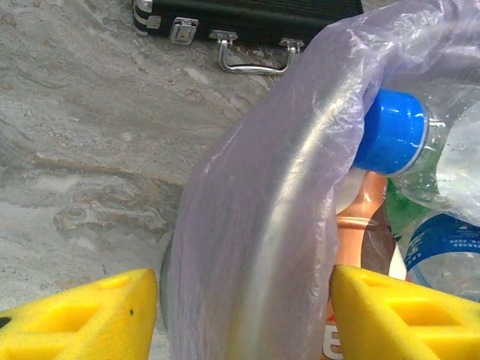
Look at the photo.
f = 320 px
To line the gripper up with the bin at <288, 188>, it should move 1.0 cm right and 3.4 cm up.
